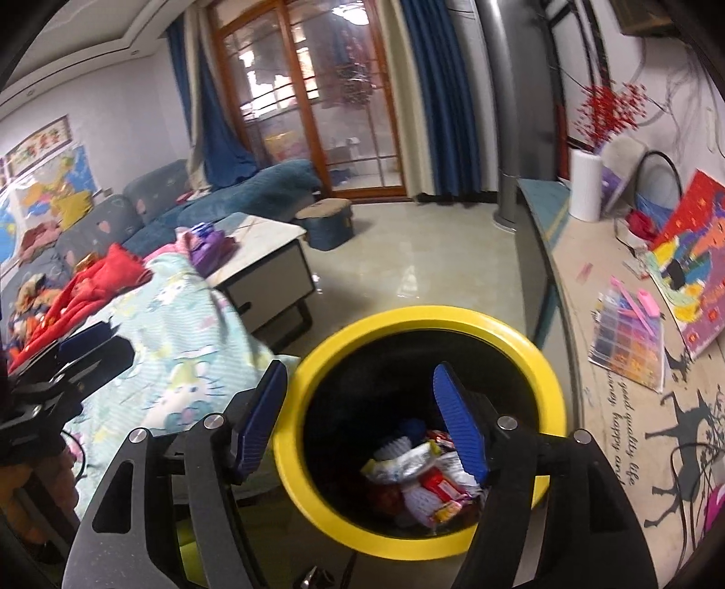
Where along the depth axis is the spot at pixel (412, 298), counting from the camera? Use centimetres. Around 116.9cm
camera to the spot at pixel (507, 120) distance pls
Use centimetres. Around 111.1cm
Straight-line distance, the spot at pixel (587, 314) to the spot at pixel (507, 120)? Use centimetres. Around 131.0cm
